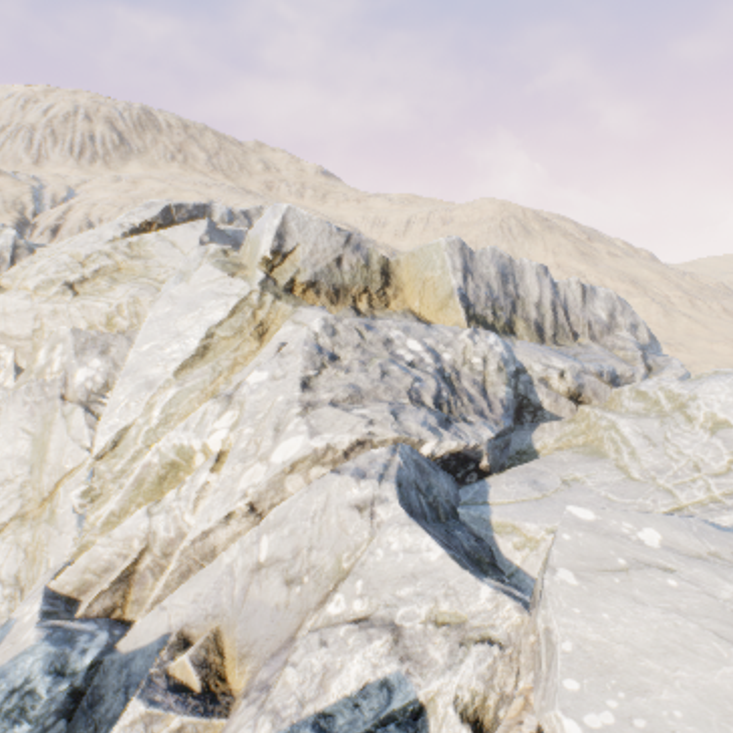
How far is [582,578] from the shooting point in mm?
6491

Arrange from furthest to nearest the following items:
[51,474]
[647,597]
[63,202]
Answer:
[63,202] > [51,474] > [647,597]

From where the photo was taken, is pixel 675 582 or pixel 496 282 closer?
pixel 675 582

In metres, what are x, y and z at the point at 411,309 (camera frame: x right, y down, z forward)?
(1.93, -2.24, 25.27)

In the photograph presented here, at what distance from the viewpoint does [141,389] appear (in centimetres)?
2269

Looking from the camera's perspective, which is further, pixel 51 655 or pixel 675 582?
pixel 51 655

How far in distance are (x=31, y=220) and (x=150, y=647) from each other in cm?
6704

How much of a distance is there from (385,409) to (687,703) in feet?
30.4

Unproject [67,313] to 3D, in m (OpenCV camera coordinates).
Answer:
(-12.36, -2.26, 29.81)

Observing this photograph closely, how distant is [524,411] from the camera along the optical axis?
63.9 feet

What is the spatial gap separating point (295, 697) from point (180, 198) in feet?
245

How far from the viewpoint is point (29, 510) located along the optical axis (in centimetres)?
2423

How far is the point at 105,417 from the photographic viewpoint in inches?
894

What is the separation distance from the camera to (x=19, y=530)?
78.7 ft

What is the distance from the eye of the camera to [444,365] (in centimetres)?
1757

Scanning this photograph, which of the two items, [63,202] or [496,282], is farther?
[63,202]

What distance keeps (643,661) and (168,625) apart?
866cm

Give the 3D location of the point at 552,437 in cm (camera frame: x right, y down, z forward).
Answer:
(535, 204, 1766)

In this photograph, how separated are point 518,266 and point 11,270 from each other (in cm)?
2351

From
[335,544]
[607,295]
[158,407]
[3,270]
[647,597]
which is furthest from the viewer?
[3,270]

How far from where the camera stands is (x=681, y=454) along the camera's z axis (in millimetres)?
11977

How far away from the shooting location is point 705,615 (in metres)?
5.74

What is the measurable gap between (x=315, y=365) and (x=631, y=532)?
9.13 metres
